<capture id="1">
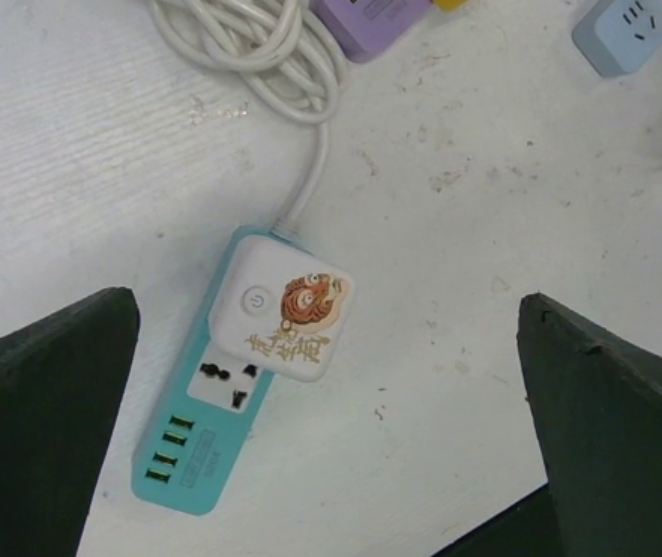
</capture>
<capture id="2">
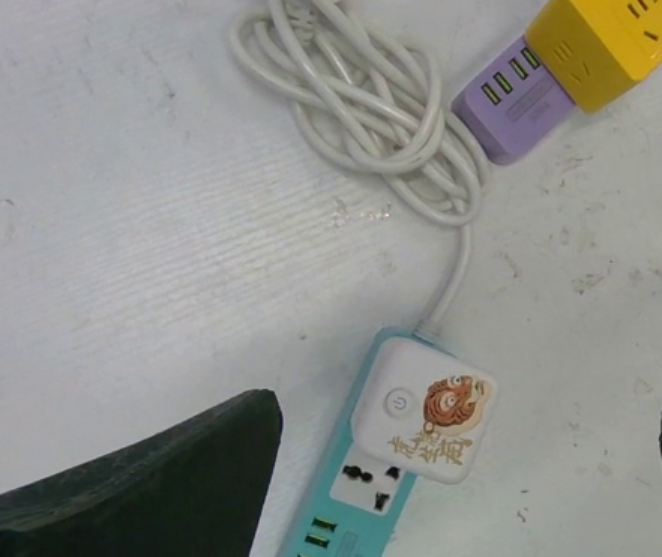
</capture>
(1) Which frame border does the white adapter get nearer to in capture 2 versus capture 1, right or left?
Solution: Right.
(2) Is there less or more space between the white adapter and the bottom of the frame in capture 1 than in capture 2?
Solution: More.
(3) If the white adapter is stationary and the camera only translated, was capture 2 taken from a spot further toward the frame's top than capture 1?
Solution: Yes.
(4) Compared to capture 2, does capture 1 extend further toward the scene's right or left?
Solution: Right.
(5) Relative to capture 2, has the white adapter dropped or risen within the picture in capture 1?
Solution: Risen.
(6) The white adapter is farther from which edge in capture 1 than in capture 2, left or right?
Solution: Right.
